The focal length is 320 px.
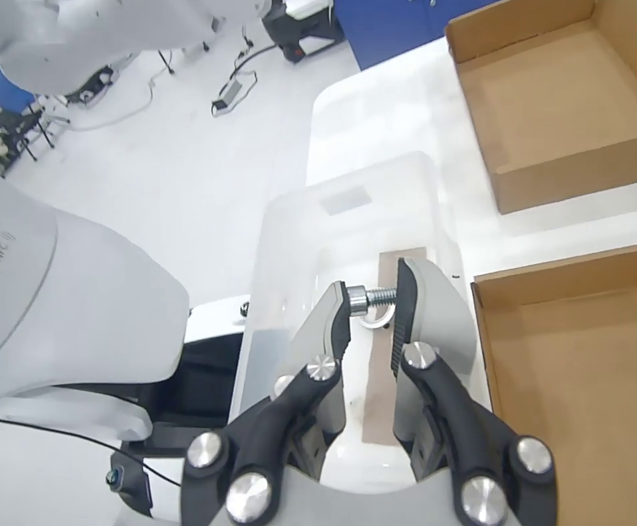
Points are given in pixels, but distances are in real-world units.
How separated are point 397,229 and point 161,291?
0.318m

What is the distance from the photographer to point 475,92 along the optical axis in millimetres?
446

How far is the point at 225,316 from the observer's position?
1.004 metres

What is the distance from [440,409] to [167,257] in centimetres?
205.4

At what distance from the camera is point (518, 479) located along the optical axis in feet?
0.187

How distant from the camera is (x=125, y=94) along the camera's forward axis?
141.73 inches

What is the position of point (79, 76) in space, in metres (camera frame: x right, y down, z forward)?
(-0.331, -0.261, 0.477)

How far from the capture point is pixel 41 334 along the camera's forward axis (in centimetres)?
32.0

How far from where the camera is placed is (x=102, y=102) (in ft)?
12.530

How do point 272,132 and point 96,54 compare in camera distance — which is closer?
point 96,54

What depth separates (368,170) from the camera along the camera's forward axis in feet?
1.095

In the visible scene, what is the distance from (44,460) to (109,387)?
6.227 ft

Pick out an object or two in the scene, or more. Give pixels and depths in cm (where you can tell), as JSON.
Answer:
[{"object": "cardboard strip", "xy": [379, 386], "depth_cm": 32.0}, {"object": "clear bin", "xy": [352, 180]}, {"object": "white ring", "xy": [378, 323]}, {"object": "bolt", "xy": [362, 298]}]

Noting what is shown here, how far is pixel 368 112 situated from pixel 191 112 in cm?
258.6

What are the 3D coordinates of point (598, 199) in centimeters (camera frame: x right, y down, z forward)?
(29.3, -6.8, 29.4)

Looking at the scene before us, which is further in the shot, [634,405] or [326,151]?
[326,151]

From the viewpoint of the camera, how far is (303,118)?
2012mm

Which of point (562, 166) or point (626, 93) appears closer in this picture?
point (562, 166)
